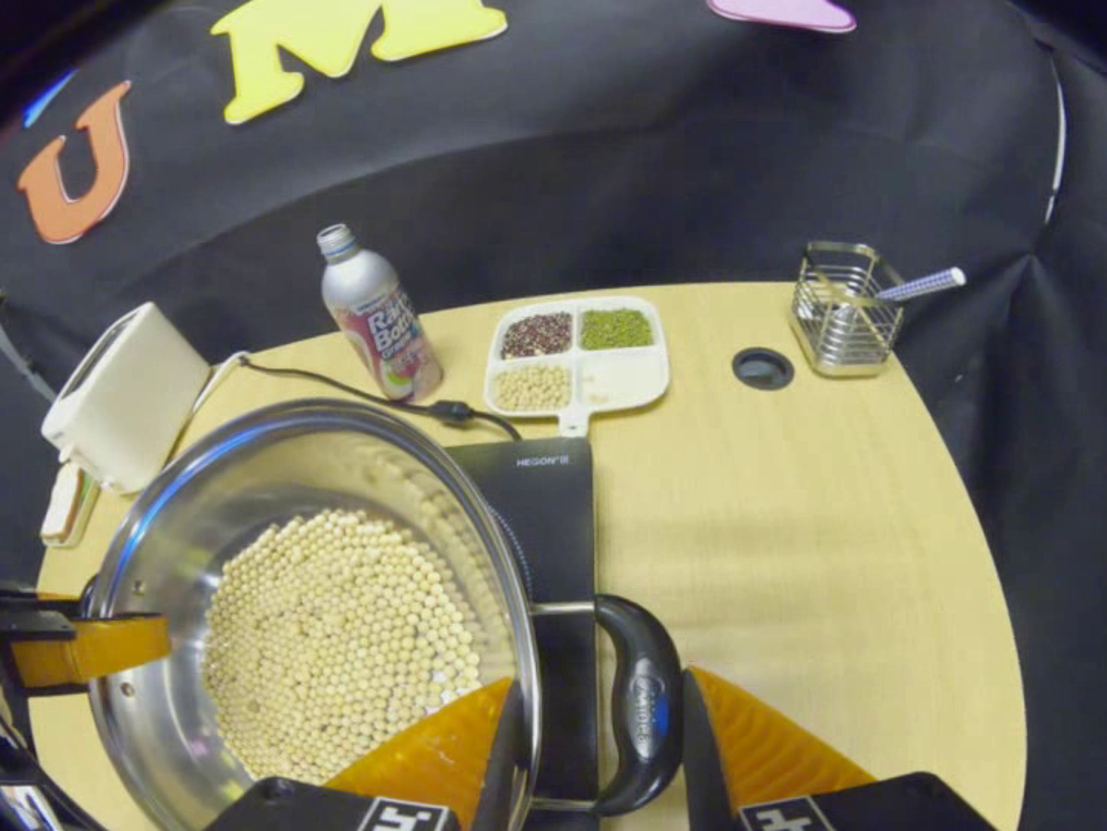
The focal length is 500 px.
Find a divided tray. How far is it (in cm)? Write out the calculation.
Location: (576, 355)
Edges: (485, 374), (668, 357)
Span in the image = sqrt((668 - 485)^2 + (374 - 357)^2) = 184 px
True span ≈ 16.1 cm
Depth = focal length * true span / span in the image = 500 * 16.1 / 184 = 43.8 cm
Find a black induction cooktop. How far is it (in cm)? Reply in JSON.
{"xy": [553, 501], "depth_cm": 29.3}
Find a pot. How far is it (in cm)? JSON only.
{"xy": [172, 539], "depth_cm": 20.6}
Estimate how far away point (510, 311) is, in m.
0.492
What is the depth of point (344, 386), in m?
0.458
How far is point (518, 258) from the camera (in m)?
0.546
